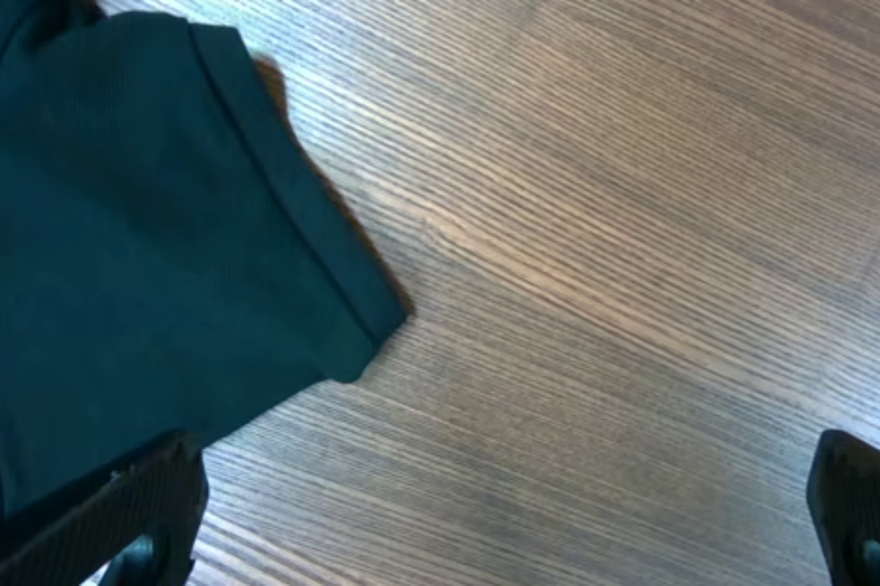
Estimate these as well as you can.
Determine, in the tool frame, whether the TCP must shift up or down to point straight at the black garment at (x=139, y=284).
It's down.
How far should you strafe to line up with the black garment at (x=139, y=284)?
About 0.124 m left.
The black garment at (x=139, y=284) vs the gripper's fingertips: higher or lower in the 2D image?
In the 2D image, the black garment at (x=139, y=284) appears higher than the gripper's fingertips.
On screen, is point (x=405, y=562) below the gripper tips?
Yes.
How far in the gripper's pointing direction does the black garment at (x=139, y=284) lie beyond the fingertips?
About 0.110 m.
